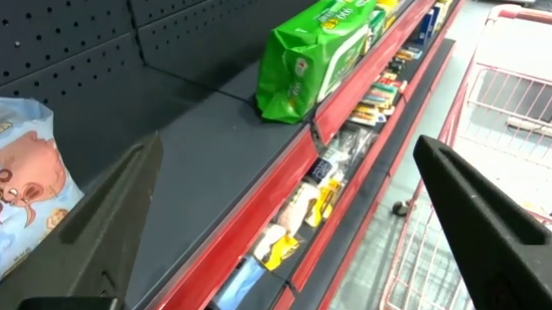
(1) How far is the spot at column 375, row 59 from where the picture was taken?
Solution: 55.9 cm
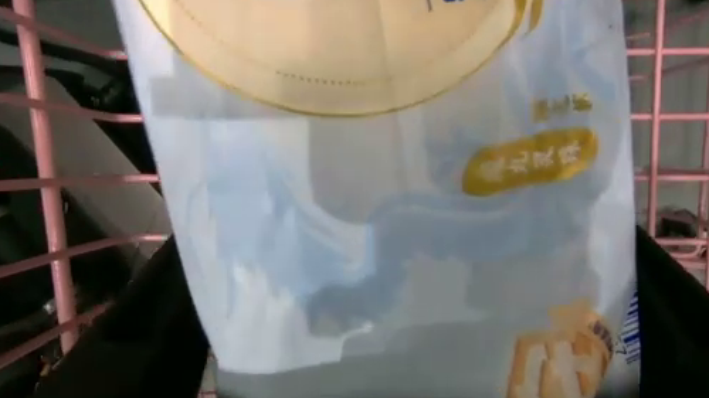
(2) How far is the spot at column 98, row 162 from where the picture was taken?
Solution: 57.7 cm
